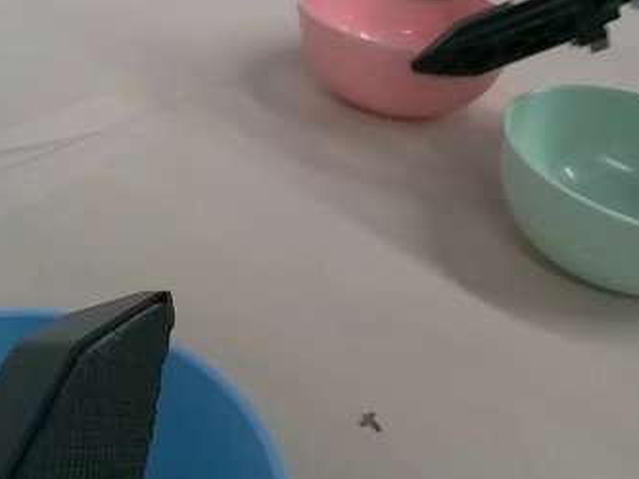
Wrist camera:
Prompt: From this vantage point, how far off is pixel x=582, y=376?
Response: ~0.271 m

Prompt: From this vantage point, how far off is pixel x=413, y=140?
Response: ~0.407 m

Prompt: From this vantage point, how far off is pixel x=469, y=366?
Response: ~0.271 m

